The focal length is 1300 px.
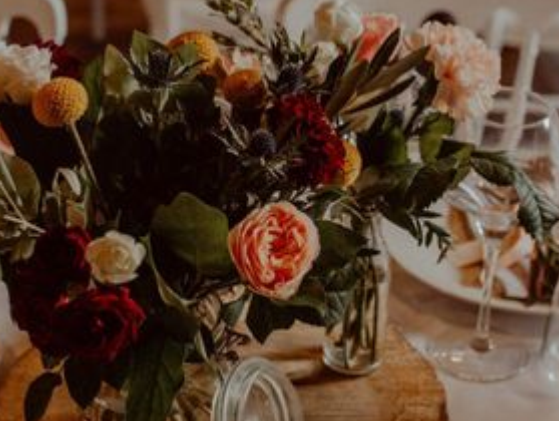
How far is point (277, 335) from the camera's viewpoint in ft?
3.92

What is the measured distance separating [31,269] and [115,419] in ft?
0.79

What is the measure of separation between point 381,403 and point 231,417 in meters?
0.23

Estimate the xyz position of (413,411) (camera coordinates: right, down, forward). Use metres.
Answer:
(0.11, 0.17, 1.13)

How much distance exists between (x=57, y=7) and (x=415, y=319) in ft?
2.02

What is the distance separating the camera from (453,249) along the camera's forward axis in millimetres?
1338

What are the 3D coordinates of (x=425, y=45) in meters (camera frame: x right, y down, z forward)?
(0.11, -0.13, 0.99)

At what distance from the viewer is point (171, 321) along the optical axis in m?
0.88

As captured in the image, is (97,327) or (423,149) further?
(423,149)

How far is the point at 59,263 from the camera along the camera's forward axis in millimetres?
830

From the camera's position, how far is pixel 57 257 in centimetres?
83

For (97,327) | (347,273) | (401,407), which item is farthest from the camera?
(401,407)

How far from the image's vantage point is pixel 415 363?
119 centimetres

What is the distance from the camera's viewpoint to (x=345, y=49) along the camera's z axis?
976 mm

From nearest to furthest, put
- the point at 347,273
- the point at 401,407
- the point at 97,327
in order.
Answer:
the point at 97,327
the point at 347,273
the point at 401,407

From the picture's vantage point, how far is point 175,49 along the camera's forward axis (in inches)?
37.4

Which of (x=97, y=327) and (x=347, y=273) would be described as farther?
(x=347, y=273)

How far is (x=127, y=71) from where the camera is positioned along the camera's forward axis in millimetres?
934

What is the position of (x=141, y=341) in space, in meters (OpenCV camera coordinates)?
(-0.10, 0.09, 0.90)

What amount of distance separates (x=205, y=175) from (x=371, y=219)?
15cm

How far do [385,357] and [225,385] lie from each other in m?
0.30

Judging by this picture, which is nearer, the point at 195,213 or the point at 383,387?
the point at 195,213

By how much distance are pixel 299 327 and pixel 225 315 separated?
0.29 meters
